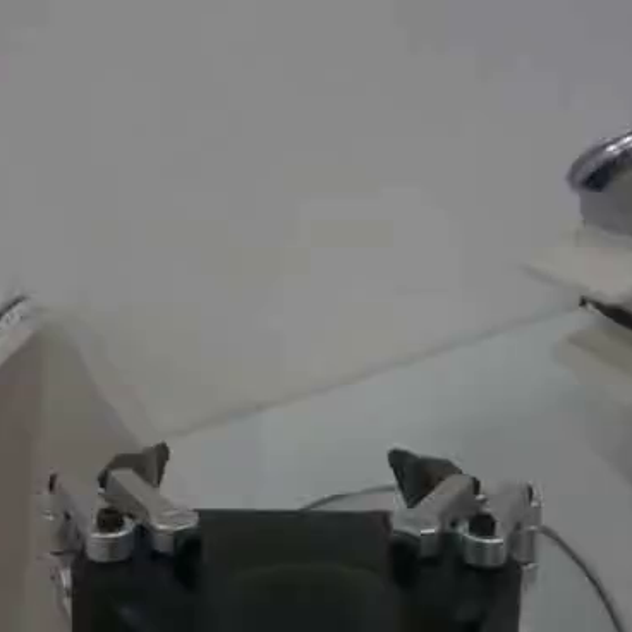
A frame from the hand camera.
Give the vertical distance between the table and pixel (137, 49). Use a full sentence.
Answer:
Measured up from the table, pixel (137, 49) is at 429 millimeters.
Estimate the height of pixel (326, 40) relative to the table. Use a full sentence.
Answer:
Relative to the table, the height of pixel (326, 40) is 365 millimeters.
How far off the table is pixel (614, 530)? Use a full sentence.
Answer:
Relative to the table, the height of pixel (614, 530) is 0 millimeters.
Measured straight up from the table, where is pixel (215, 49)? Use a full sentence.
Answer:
Pixel (215, 49) is 400 millimeters above the table.
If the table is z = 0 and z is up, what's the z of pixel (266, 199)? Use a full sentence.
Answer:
Pixel (266, 199) is 238 millimeters above the table.
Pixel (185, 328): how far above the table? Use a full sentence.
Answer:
Pixel (185, 328) is 129 millimeters above the table.
